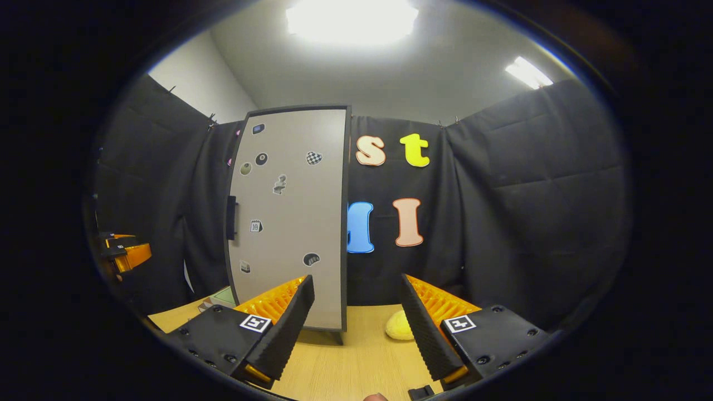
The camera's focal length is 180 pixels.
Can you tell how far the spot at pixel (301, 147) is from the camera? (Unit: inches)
Approximately 16.5 inches.
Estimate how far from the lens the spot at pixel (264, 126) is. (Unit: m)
Approximately 0.424 meters.
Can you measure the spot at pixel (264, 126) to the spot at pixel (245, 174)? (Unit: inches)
Approximately 6.8 inches.
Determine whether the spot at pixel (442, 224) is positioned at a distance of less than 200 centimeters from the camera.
Yes.
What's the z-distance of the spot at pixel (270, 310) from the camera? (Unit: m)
Approximately 0.084 meters.
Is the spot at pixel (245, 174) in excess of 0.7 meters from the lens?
No.
